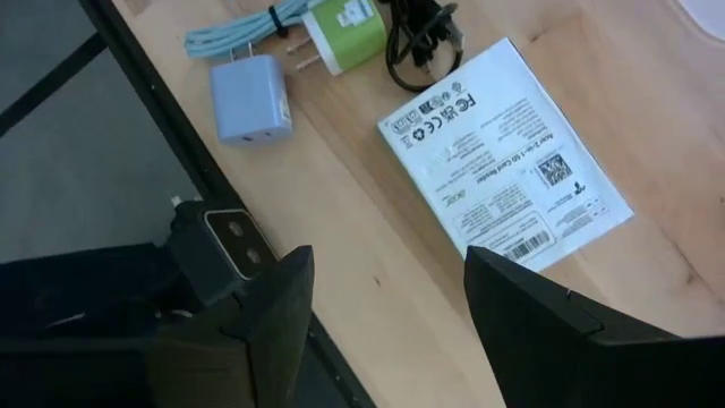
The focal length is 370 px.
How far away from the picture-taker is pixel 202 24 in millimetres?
247

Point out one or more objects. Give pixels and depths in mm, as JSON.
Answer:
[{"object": "white printed box", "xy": [511, 153], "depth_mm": 195}]

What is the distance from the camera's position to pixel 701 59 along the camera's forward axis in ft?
0.646

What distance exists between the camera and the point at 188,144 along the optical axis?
0.804 ft

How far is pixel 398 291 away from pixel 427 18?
0.158 meters

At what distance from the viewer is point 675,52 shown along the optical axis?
0.654ft

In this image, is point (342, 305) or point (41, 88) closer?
point (342, 305)

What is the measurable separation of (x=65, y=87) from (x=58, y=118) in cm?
10.2

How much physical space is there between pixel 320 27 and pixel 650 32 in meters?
0.182

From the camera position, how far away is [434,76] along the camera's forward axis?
219mm

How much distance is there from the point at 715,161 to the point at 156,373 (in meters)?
0.264

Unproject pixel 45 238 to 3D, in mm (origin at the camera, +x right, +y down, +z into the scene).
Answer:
(-1018, 108, 1180)

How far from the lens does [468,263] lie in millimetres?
104

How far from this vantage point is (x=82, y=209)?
115.7 centimetres

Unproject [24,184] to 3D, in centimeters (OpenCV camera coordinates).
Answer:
(-111.1, -6.9, 120.7)

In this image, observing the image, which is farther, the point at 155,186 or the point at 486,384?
the point at 155,186

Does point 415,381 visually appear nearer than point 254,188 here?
Yes

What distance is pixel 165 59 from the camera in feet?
0.817
